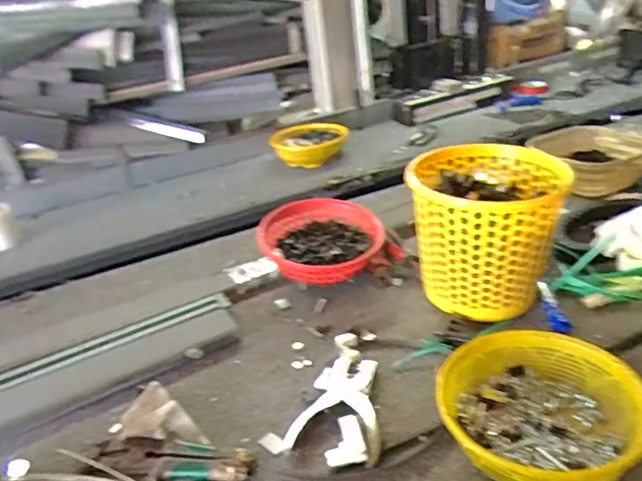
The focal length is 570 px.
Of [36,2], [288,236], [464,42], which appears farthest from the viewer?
[464,42]

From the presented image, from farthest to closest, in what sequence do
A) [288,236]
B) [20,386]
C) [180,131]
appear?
1. [180,131]
2. [288,236]
3. [20,386]

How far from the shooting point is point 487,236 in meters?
0.69

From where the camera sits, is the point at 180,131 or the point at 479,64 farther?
the point at 479,64

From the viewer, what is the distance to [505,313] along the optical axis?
0.75m

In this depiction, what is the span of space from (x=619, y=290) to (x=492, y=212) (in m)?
0.27

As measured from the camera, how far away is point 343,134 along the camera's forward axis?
1922 millimetres

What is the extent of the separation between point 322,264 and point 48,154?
130.4cm

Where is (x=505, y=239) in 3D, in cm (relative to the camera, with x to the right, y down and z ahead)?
(22.3, -0.2, 68.7)

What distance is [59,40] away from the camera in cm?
157.6

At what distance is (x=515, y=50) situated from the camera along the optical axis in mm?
2676

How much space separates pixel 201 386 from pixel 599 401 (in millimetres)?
472

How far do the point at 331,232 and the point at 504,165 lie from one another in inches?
11.73

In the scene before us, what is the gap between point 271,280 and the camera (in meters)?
0.96

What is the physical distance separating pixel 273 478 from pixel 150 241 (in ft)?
3.78

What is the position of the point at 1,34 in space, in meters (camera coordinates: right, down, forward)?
(-0.833, -0.535, 1.481)

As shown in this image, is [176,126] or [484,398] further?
[176,126]

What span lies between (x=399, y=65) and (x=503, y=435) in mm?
1972

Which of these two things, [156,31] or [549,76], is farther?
[549,76]

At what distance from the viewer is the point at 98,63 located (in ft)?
5.57

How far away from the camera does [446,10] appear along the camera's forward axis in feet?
7.52

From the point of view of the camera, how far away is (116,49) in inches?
66.90

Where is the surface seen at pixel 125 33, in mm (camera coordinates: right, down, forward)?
(-586, -621, 1702)
